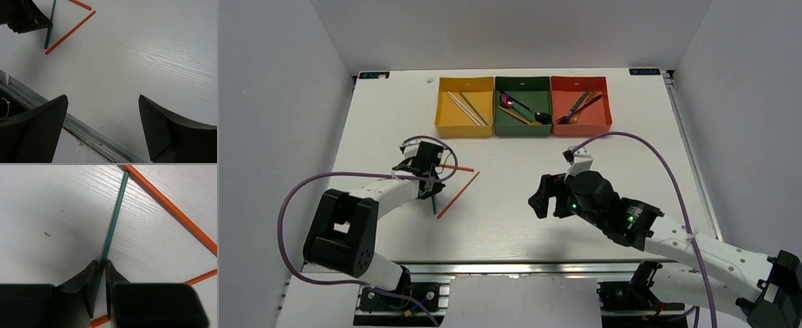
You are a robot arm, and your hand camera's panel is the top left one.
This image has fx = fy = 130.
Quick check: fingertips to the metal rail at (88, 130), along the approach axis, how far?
3.3 cm
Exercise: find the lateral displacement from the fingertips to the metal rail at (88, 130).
Left: 4.3 cm
